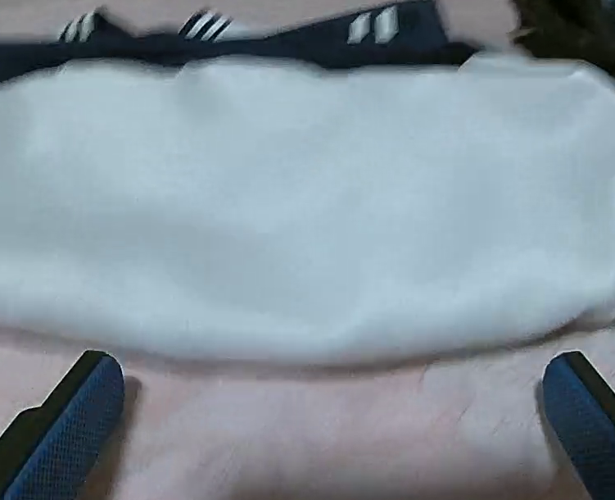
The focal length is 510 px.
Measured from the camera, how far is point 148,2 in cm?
63.9

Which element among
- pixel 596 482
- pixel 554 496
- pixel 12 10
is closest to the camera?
pixel 596 482

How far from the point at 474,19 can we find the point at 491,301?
58.8cm

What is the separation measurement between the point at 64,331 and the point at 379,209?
9.9 centimetres

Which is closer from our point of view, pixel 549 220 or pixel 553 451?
pixel 553 451

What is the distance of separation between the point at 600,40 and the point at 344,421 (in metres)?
0.391

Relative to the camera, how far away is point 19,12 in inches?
26.03

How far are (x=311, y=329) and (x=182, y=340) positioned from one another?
0.034 metres

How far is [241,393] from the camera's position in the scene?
131 millimetres

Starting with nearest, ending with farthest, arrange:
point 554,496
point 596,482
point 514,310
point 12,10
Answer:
point 596,482 → point 554,496 → point 514,310 → point 12,10

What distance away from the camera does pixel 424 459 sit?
115mm

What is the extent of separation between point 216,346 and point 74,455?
1.94 inches

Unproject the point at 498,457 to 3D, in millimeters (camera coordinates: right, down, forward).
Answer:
(47, 53, 113)

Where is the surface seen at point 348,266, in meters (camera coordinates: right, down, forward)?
(0.011, 0.005, 0.137)

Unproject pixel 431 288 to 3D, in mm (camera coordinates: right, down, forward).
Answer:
(33, 11, 131)

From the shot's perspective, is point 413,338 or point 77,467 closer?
point 77,467

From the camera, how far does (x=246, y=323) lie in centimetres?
12.9

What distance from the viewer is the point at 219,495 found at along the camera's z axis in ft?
0.352

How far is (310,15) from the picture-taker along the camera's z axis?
0.560m

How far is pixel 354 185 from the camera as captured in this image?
0.503 feet

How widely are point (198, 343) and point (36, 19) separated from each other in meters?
0.698

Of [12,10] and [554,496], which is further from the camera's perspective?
[12,10]

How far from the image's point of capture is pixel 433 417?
0.410ft
